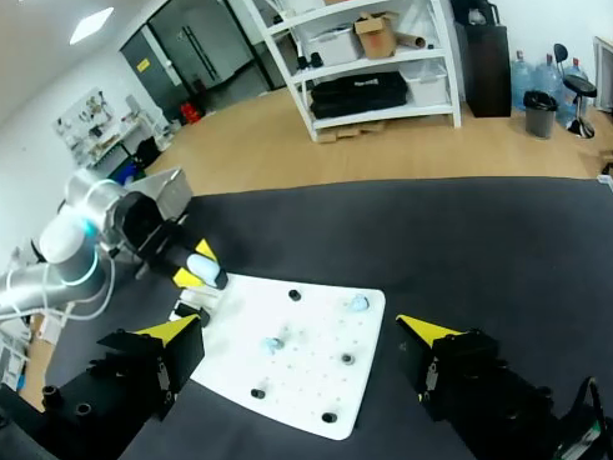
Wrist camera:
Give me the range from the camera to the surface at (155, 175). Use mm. 601 millimeters
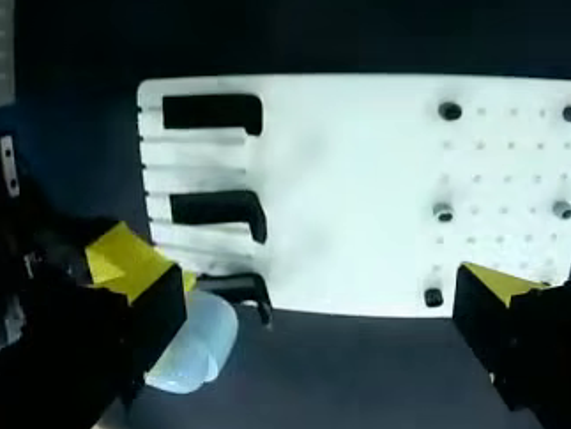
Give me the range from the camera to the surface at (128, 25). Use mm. 224 millimeters
